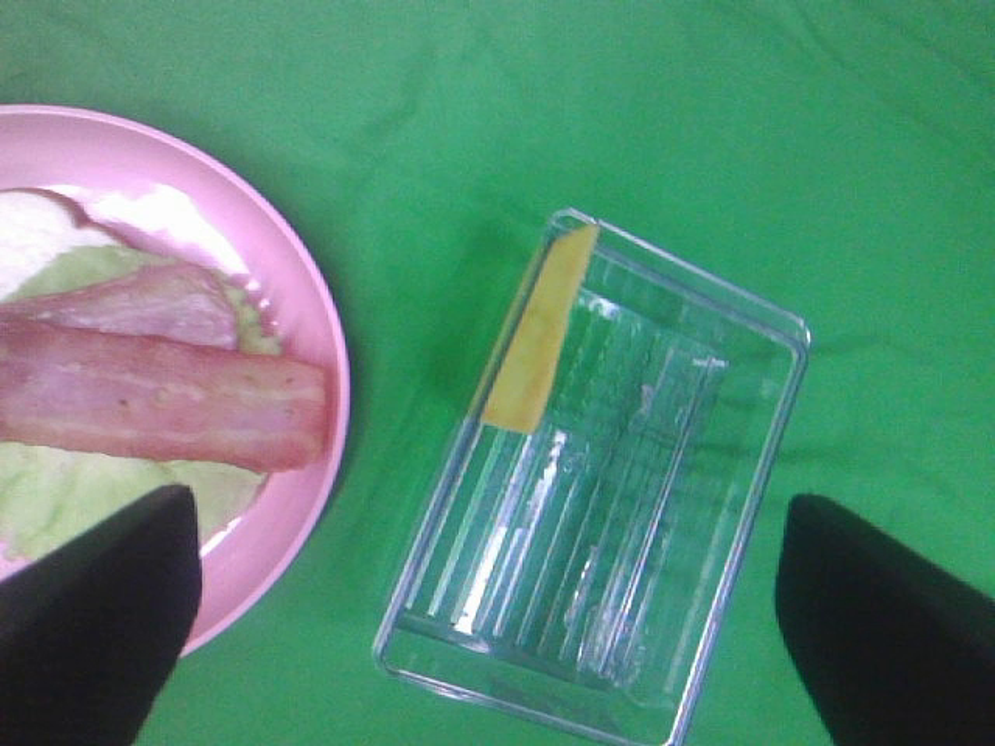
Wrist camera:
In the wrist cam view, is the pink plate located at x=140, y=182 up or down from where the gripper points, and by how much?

up by 0.9 inches

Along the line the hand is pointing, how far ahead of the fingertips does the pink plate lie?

roughly 8.1 inches

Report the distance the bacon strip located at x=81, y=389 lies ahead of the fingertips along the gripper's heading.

roughly 6.1 inches

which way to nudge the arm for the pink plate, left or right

left

